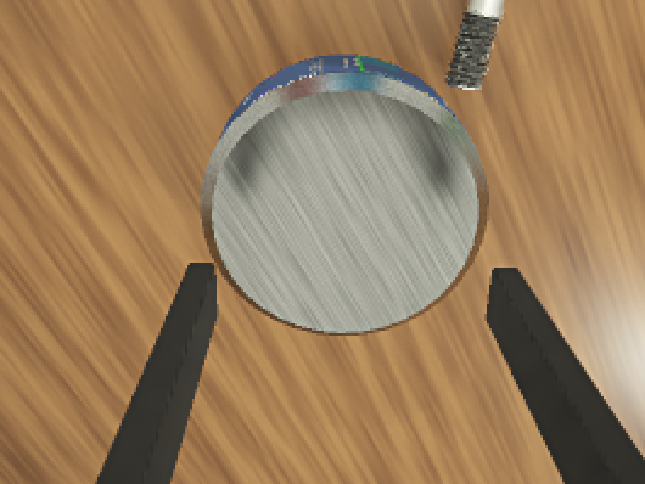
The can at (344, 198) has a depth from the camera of 18 centimetres.
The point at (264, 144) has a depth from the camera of 17 centimetres.
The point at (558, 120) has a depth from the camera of 21 centimetres.
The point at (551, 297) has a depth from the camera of 24 centimetres.
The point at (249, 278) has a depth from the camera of 19 centimetres.
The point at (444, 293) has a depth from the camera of 20 centimetres.
